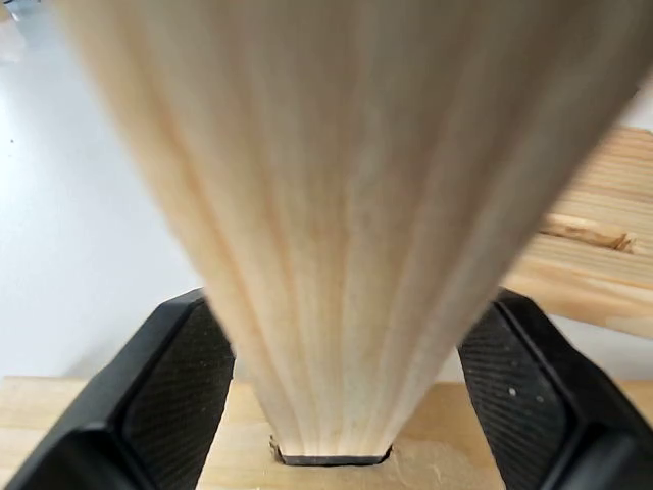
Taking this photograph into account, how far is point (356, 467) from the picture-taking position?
0.291ft

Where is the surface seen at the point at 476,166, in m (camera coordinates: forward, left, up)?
(0.039, -0.018, 0.012)

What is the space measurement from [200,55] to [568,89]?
4.6 cm

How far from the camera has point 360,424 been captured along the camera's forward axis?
0.068m

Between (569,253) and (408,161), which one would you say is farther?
(569,253)

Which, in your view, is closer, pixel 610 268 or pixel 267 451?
pixel 267 451

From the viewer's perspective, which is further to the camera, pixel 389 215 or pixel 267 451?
pixel 267 451

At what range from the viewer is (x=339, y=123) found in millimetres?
38

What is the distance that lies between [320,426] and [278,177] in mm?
49

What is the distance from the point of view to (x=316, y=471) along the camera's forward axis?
0.083m

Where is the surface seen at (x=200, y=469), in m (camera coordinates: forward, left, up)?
(0.072, 0.031, -0.047)

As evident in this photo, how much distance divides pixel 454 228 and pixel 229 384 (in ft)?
0.213

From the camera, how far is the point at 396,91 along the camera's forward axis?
0.122 ft

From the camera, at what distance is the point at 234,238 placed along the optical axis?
0.133ft

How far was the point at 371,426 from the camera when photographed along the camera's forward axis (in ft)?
0.229

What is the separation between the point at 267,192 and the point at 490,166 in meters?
0.028

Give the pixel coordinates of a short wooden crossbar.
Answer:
[328,255]

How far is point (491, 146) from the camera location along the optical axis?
1.52 inches
